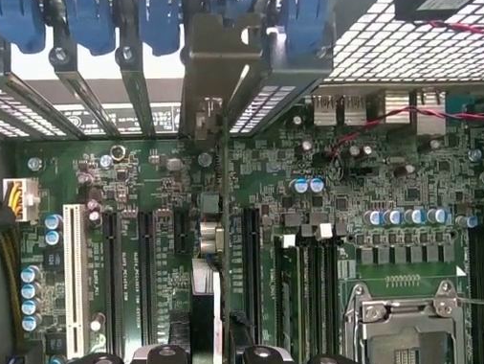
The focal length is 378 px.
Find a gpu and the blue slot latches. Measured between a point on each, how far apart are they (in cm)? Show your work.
Gpu: at (205, 356), depth ≈ 13.0 cm
Blue slot latches: at (92, 15), depth ≈ 10.1 cm
Difference in the image plane ≈ 10.8 cm
Depth difference = 13.0 - 10.1 = 2.9 cm
Distance = sqrt(difference in the image plane^2 + depth difference^2) = sqrt(10.8^2 + 2.9^2) = 11.2 cm
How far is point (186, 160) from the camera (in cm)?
22.8
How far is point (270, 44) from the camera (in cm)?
11.9
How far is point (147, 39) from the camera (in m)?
0.108
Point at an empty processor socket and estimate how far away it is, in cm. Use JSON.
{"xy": [405, 340], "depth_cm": 23.1}
